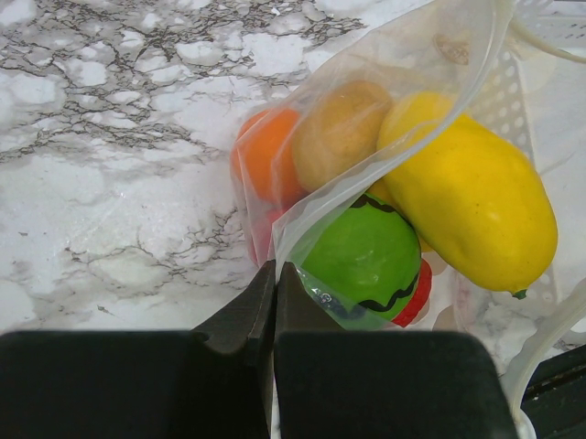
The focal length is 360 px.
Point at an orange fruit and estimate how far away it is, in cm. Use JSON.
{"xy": [261, 151], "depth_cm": 24.9}
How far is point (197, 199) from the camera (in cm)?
30.6
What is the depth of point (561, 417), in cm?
37.5
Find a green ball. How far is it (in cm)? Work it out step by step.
Position in the image: (364, 256)
Opposite edges: (327, 227), (407, 302)
Size in pixels = sqrt((407 - 327)^2 + (302 - 227)^2) = 110 px
True size: about 5.8 cm
Depth = focal length * true size / size in pixels = 360 * 5.8 / 110 = 19.0 cm
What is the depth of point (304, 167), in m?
0.221
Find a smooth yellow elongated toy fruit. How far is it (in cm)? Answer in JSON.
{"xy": [471, 194], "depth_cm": 16.1}
